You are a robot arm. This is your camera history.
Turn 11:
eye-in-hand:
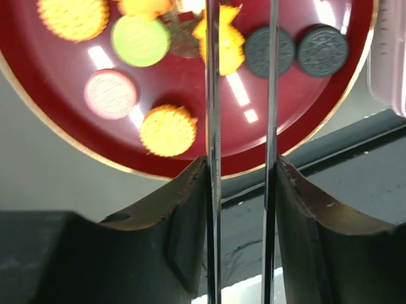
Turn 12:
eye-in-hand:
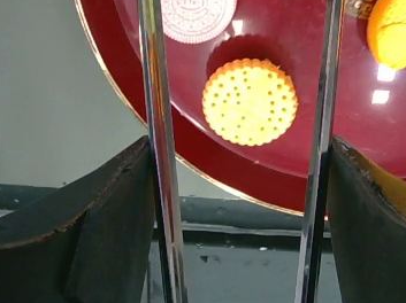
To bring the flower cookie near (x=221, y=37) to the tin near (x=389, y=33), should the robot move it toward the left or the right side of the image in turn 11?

right

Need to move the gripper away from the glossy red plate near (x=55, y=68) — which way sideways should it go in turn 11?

right

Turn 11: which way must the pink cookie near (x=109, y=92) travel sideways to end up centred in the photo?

right

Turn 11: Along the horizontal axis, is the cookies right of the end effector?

no

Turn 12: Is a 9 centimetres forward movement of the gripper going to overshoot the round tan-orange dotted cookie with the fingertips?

yes

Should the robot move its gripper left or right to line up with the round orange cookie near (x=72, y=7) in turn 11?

left

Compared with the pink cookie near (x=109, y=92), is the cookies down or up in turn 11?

up

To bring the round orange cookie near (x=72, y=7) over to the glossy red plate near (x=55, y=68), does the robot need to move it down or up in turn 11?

down

